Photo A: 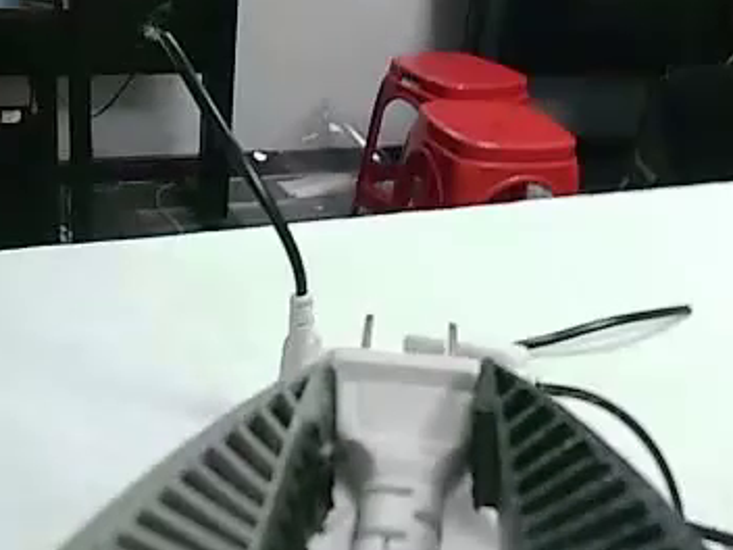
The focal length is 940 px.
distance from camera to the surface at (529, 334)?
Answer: About 0.385m from the camera.
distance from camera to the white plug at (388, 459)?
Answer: The camera is 0.118m from the white plug at (388, 459).
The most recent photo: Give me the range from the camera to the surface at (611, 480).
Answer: Close to 0.102m.
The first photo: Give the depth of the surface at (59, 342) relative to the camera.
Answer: 0.344m from the camera.
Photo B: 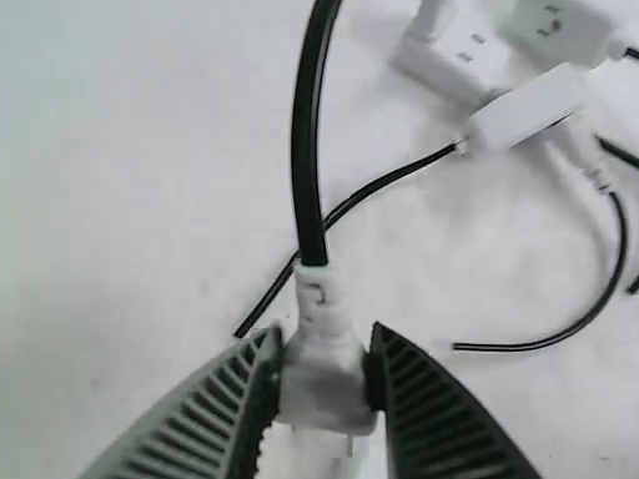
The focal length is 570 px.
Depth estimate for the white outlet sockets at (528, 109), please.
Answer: Close to 0.228m.
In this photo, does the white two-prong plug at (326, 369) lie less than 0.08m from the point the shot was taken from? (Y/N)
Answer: N.
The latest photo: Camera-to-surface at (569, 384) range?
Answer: Close to 0.227m.
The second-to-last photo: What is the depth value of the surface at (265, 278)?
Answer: Estimated at 0.393m.
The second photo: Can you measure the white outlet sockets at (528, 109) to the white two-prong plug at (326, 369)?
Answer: Somewhere around 0.159m.
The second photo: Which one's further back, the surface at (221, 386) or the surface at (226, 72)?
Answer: That's the surface at (226, 72).
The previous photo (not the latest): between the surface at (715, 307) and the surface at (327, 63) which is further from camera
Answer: The surface at (327, 63) lies farther out.
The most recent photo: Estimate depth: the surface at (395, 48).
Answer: 0.245m.
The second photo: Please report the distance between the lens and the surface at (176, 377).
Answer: It's roughly 0.218m from the lens.
